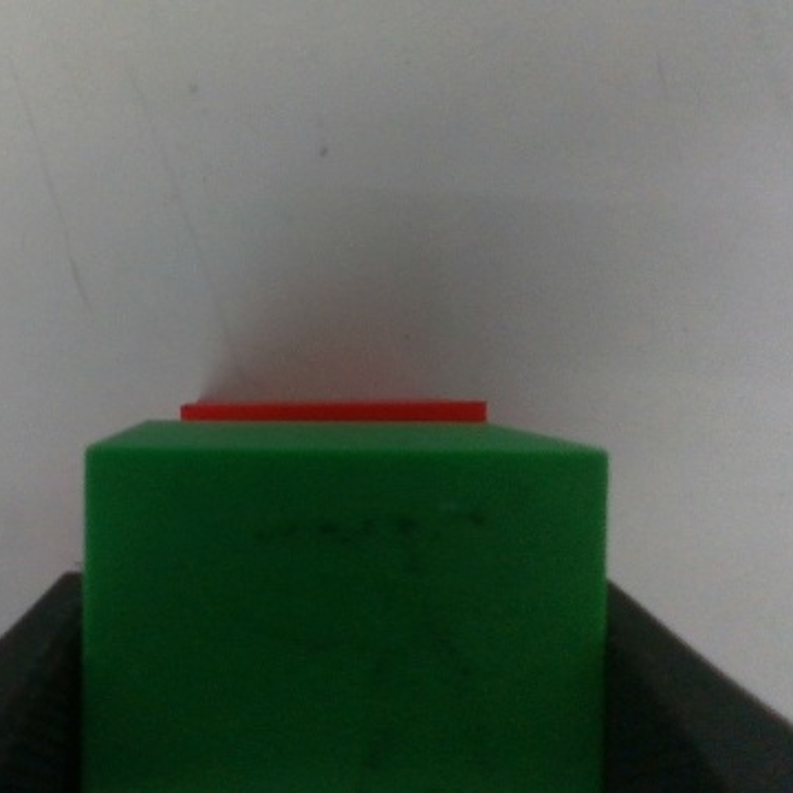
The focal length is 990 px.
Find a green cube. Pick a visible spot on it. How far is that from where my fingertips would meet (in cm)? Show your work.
Where the fingertips would meet: pixel (326, 659), depth ≈ 11.9 cm
Green cube: pixel (346, 569), depth ≈ 9.9 cm
Ahead = object depth − fingertip depth = 9.9 − 11.9 = -2.0 cm
Right of the fingertips ≈ 0.1 cm
Down from the fingertips ≈ -1.4 cm
Straight-line distance = √(ahead² + right² + down²) = √((-2.0)² + 0.1² + (-1.4)²) = 2.4 cm
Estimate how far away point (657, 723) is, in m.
0.09
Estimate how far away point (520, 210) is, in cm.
20.8
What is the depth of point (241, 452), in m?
0.10
